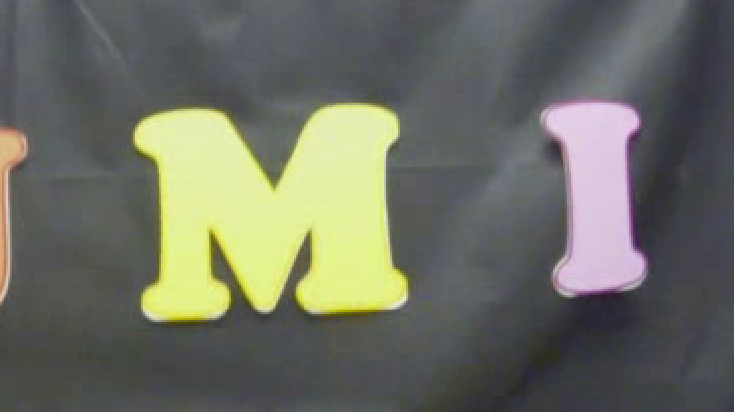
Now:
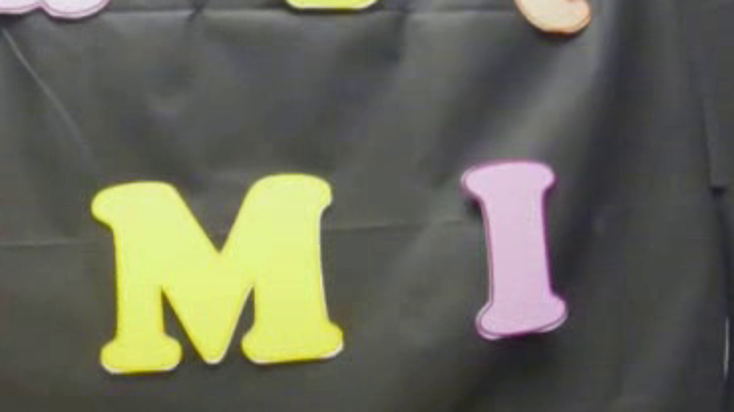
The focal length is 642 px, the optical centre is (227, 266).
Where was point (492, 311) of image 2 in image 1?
[569, 265]
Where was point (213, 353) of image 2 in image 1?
[265, 301]
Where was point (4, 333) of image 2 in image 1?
[37, 275]
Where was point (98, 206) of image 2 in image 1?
[141, 135]
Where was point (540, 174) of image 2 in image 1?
[624, 117]
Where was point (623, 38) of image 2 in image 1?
out of view
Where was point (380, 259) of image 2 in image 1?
[451, 202]
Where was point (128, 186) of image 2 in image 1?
[174, 113]
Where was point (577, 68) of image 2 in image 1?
[661, 10]
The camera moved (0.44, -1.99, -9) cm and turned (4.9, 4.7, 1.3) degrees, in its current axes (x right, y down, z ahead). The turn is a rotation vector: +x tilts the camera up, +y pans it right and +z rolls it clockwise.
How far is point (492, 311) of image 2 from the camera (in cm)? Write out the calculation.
In image 1: (569, 265)
Lens distortion: too large to triangulate
Estimated depth ≈ 91.7 cm
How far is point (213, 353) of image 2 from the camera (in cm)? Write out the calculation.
In image 1: (265, 301)
Lens distortion: too large to triangulate
Estimated depth ≈ 89.2 cm
